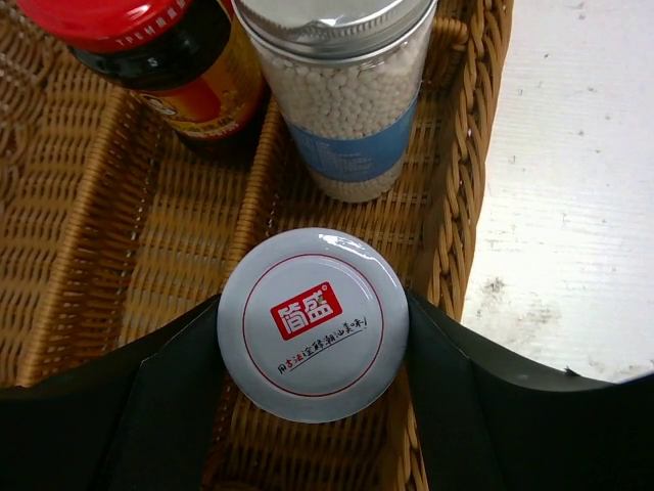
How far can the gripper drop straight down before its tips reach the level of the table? About 9.3 cm.
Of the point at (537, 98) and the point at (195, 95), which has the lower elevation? The point at (537, 98).
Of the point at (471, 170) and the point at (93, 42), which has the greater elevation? The point at (93, 42).
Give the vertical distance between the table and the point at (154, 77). About 11.2 cm.
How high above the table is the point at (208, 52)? About 11.1 cm.
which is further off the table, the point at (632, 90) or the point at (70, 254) The point at (70, 254).
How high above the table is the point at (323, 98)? About 12.6 cm.
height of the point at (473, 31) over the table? About 6.1 cm.
